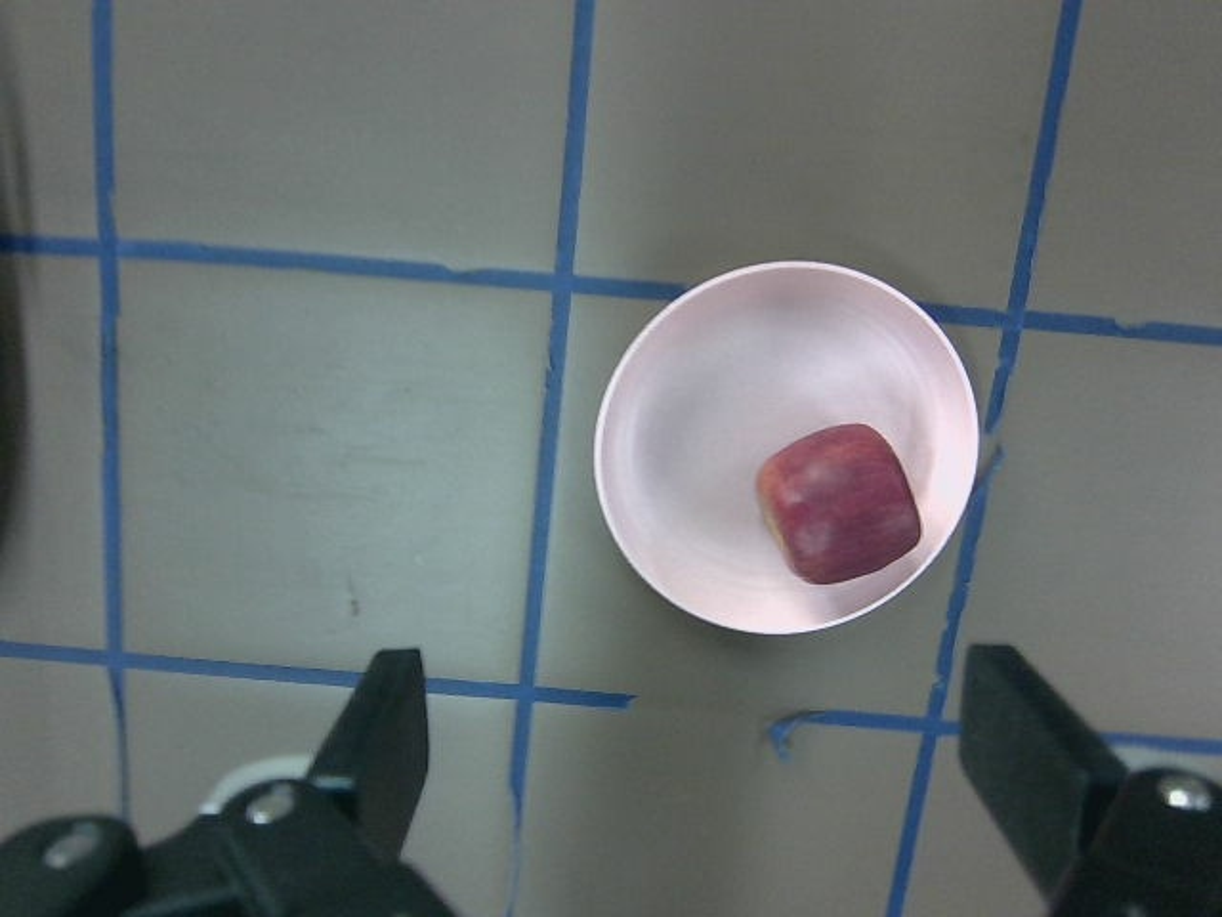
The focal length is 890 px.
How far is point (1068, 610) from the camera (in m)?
0.430
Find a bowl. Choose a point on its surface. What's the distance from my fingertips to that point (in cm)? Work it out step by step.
Where the fingertips would meet: at (690, 672), depth ≈ 15.9 cm
Bowl: at (778, 352), depth ≈ 41.2 cm
Forward = object depth − fingertip depth = 41.2 − 15.9 = 25.3 cm
Right of the fingertips ≈ 5.8 cm
Down from the fingertips ≈ -8.6 cm
Total distance = √(forward² + right² + down²) = √(25.3² + 5.8² + (-8.6)²) = 27.3 cm
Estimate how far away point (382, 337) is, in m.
0.404
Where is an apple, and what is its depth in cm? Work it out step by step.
Position in the image: (837, 505)
Edge pixels: (805, 436), (873, 573)
Span in pixels = √((873 − 805)² + (573 − 436)²) = 153 px
Real span ≈ 6.9 cm
Distance = focal length × real span ÷ span in pixels = 890 × 6.9 ÷ 153 = 40.1 cm
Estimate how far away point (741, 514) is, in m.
0.432
